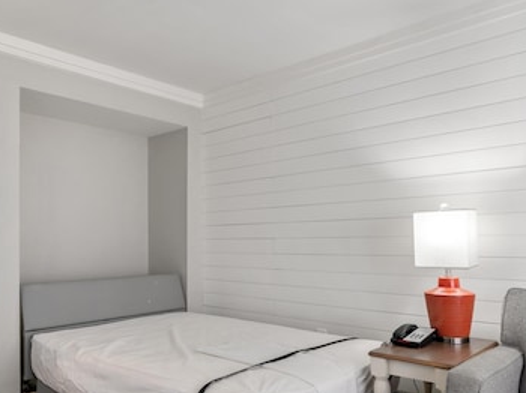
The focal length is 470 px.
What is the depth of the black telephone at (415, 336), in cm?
236.1
